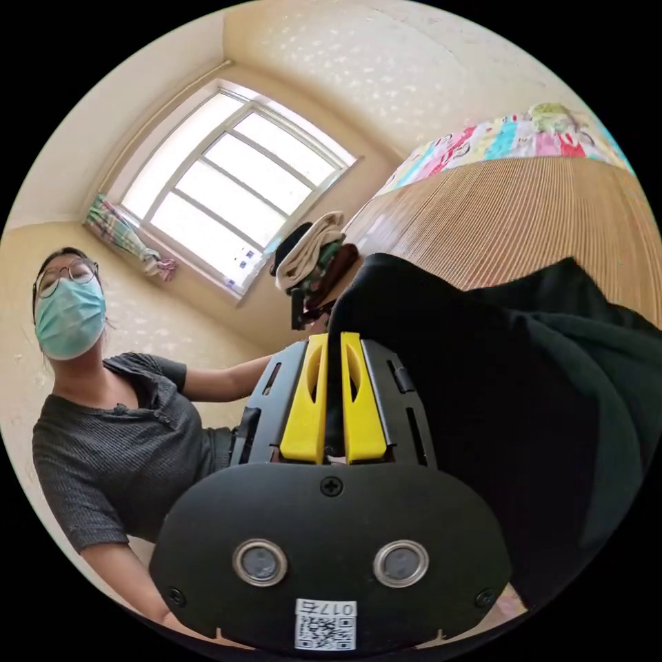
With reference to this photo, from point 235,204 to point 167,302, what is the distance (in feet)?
3.20

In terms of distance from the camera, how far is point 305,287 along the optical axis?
2.112ft

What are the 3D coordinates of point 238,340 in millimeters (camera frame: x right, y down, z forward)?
(-765, 26, 1508)

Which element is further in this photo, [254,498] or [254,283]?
[254,283]

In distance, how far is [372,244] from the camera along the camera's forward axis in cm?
62.5

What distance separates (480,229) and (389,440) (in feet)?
1.35

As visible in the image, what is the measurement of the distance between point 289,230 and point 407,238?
131.0cm

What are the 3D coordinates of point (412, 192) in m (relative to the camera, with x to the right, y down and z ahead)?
(0.342, -0.593, 0.610)

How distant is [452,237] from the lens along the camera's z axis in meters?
0.32

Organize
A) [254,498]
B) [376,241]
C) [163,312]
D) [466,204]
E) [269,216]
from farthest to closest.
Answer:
[269,216], [163,312], [376,241], [466,204], [254,498]

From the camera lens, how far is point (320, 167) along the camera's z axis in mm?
1354

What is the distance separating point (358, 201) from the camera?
4.536 ft

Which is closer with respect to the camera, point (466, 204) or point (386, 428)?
point (386, 428)

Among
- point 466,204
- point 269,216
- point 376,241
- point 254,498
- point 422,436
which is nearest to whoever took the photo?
point 254,498

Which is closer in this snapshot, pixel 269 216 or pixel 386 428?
pixel 386 428

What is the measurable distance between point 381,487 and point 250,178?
197.5 centimetres

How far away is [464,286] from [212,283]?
164.5 centimetres

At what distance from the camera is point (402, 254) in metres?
0.44

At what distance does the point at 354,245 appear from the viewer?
63.8 cm

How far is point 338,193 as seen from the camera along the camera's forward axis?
4.408 feet

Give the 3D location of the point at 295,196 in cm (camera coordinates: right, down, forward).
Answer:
(-29.5, -123.0, 140.1)

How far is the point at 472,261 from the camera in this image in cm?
25.3

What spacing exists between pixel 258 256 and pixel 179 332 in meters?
0.88
